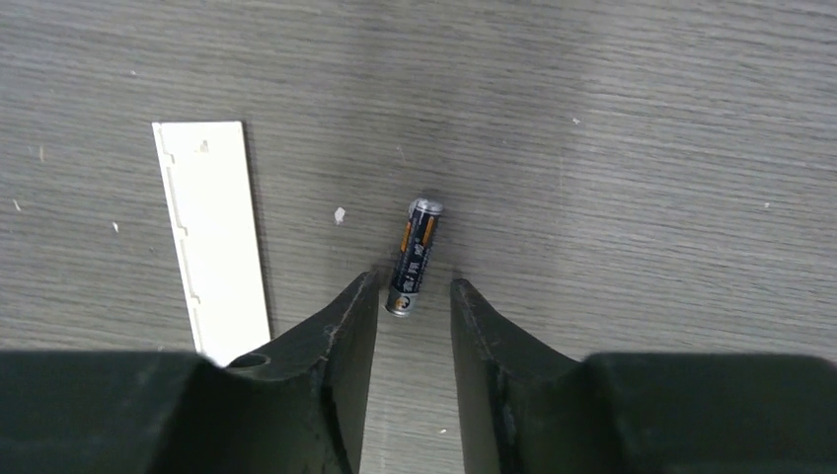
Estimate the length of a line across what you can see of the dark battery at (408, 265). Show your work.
Real span: about 4.2 cm
Edge pixels: (395, 313), (428, 200)
Span in the image = sqrt((428 - 395)^2 + (313 - 200)^2) = 118 px
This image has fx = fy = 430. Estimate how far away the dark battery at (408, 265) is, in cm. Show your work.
Distance = focal length * real span / span in the image = 430 * 4.2 / 118 = 15.3 cm
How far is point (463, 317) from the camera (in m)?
0.106
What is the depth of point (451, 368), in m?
0.162
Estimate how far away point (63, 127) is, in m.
0.140
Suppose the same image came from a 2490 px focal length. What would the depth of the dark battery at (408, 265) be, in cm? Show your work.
Distance = focal length * real span / span in the image = 2490 * 4.2 / 118 = 88.6 cm
